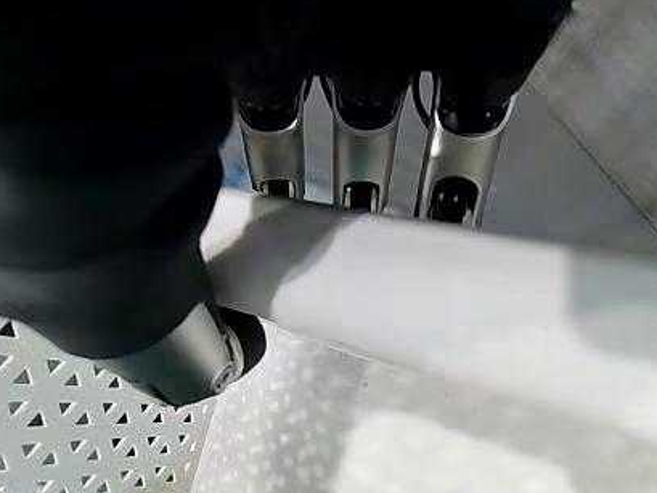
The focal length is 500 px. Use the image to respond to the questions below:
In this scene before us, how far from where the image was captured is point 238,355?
98mm

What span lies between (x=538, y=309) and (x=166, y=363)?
0.056m

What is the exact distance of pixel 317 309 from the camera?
0.086 meters

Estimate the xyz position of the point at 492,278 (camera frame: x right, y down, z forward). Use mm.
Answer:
(24, 5, 74)

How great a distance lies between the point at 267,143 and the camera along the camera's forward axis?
13.3 centimetres

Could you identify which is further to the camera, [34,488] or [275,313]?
[34,488]

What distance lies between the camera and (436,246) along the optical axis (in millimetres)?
80

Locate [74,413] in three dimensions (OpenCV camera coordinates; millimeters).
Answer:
(-90, 59, 172)

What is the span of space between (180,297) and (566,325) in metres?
0.053

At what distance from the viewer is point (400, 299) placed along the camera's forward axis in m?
0.079

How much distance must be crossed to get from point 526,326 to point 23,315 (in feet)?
0.213

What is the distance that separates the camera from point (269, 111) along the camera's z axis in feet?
0.383

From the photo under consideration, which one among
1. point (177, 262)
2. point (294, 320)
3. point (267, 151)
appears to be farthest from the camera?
point (267, 151)

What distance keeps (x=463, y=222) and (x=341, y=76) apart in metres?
0.063

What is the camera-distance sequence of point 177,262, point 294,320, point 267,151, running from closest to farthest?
point 177,262, point 294,320, point 267,151

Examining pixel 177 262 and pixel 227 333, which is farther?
pixel 227 333

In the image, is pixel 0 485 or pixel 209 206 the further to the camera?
pixel 0 485

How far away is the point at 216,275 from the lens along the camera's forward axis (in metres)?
0.096

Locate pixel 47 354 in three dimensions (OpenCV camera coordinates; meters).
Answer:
(-0.090, 0.034, 0.157)

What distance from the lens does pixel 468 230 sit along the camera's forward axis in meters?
0.082

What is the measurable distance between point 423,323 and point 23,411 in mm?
142

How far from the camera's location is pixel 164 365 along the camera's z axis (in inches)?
3.10

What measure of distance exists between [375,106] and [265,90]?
0.100ft
